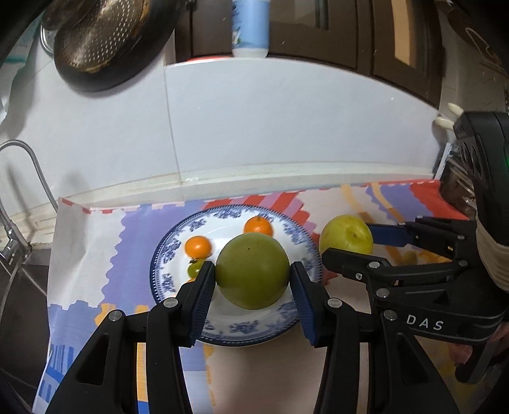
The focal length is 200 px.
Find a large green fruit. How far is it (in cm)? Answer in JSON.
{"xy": [252, 271], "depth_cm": 10.4}
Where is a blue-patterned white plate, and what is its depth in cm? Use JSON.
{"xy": [171, 254], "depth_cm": 24.2}
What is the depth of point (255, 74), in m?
0.238
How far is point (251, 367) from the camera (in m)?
0.143
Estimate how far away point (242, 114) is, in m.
0.277
